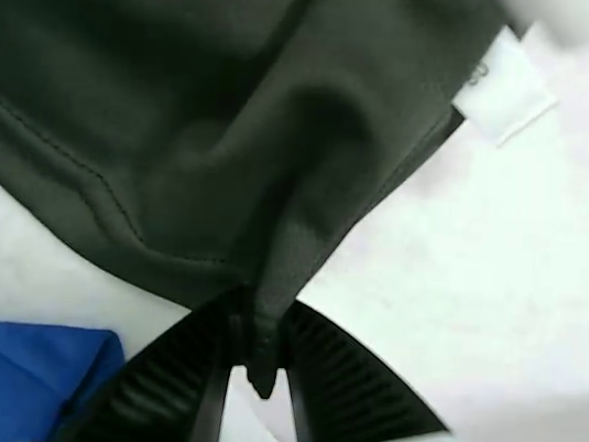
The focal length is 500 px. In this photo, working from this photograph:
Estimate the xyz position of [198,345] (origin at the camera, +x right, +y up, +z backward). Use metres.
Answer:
(-0.021, -0.027, -0.106)

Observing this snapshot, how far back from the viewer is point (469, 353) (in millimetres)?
154

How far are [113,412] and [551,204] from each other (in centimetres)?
11.8

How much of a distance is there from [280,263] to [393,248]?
0.034 meters

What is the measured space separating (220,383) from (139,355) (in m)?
0.019

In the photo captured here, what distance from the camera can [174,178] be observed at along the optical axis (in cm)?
12.7

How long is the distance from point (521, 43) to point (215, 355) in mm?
99

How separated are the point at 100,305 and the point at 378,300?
3.16 inches

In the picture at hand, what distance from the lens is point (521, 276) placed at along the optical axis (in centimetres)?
14.4

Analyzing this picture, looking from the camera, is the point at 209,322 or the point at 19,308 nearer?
the point at 209,322

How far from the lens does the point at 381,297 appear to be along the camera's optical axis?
14.5 centimetres

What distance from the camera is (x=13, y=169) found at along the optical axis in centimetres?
12.4

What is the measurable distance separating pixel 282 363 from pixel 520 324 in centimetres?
7.7

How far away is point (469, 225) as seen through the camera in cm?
13.7

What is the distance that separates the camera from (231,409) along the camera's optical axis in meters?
0.145

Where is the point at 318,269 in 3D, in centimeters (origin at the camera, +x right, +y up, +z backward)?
(0.6, -1.3, -13.3)

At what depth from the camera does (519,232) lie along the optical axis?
13.8cm

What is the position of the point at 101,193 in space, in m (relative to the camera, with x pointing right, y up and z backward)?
(-0.049, 0.007, -0.126)

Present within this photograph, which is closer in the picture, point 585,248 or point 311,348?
point 311,348

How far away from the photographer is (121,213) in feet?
0.421

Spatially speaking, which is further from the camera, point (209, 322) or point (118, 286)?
point (118, 286)
